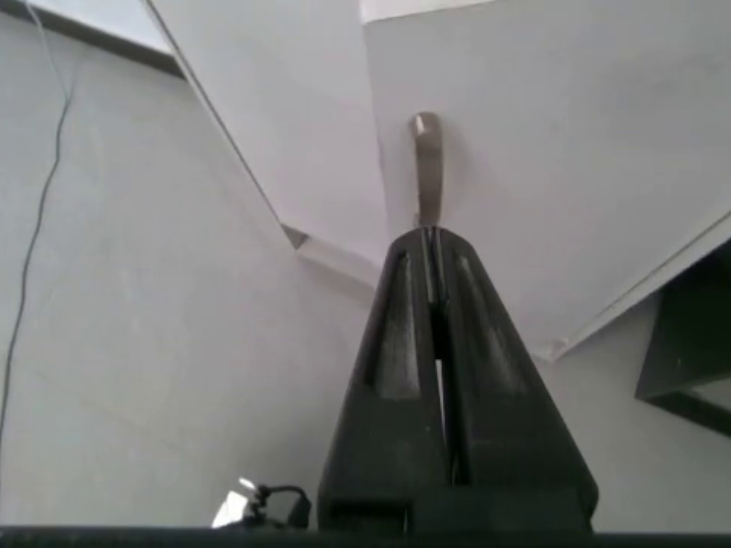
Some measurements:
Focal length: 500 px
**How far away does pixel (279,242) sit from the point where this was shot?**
108.4 centimeters

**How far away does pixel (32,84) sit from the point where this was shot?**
133.5 centimeters

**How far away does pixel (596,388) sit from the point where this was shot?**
89.3 centimeters

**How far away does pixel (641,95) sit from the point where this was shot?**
25.9 centimeters

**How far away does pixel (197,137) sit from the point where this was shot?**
119.0 centimeters

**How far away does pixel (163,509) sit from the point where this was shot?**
100.2 centimeters

